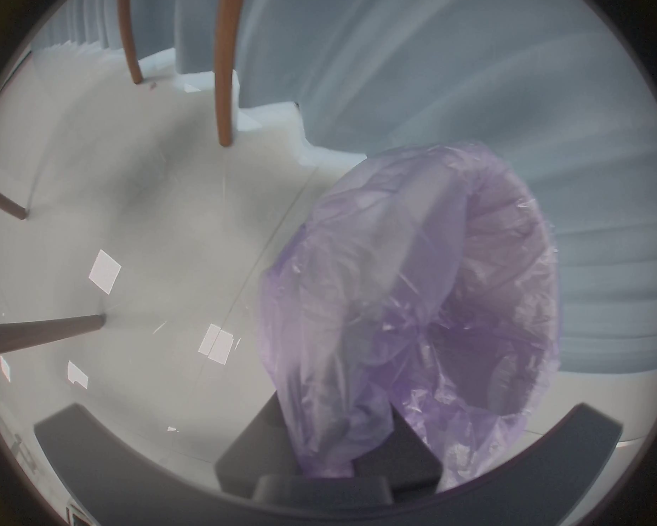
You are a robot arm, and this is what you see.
### Taking 30 inches as the threshold, is pixel x=333, y=145 beyond it from the camera?
no

### So how far away from us is pixel x=425, y=106 in this picture (inches)?
10.2 inches

### Checking: how far is pixel x=444, y=119 from my camera right now (inches)?
9.9 inches

### Estimate the real-world distance between pixel x=216, y=236 and pixel x=333, y=145. In inches, please.
12.8 inches

### What's the length of the vector from pixel x=200, y=329 to pixel x=220, y=277 (inches)?
4.1 inches

### What's the camera's distance to pixel x=209, y=243 (inches)?
12.0 inches

